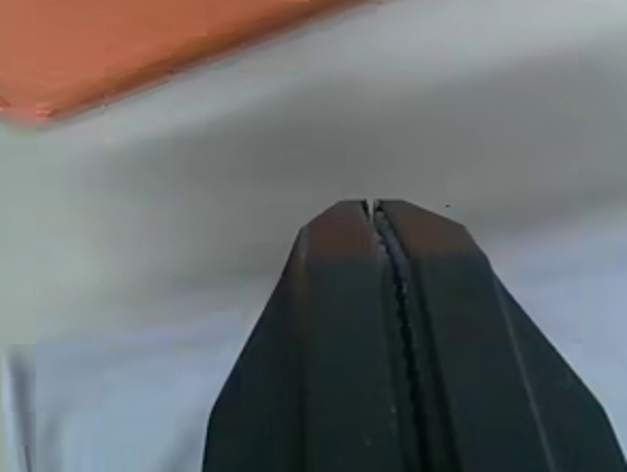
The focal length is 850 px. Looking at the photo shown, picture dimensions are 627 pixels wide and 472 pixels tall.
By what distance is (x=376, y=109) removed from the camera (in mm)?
239

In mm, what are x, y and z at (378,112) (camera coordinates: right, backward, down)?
(18, -239, -35)

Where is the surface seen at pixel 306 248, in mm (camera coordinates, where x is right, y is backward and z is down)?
(-1, -79, 1)

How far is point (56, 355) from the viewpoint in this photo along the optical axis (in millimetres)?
189

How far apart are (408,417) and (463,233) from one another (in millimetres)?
23

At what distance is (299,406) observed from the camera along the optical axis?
0.064m

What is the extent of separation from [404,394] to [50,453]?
0.432 ft

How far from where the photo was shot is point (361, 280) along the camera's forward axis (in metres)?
0.075

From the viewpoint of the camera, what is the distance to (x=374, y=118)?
0.238m

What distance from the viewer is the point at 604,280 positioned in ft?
0.736

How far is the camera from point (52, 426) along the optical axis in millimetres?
181

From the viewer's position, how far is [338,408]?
0.063 m

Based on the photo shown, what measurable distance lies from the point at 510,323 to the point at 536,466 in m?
0.014

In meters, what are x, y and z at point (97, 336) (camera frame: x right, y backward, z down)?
(-0.049, -0.192, 0.023)

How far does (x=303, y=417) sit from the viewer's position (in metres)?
0.063
